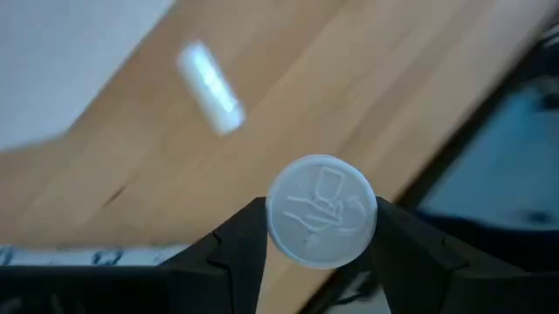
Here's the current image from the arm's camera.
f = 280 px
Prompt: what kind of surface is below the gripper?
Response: a light wood-look surface

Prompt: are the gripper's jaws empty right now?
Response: no, they're holding something round and white.

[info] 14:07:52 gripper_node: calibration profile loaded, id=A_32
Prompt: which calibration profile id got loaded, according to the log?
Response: the log shows profile id A_32 was loaded.

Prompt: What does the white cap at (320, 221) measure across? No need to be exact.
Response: 4 cm

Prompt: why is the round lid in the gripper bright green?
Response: it's white, not green

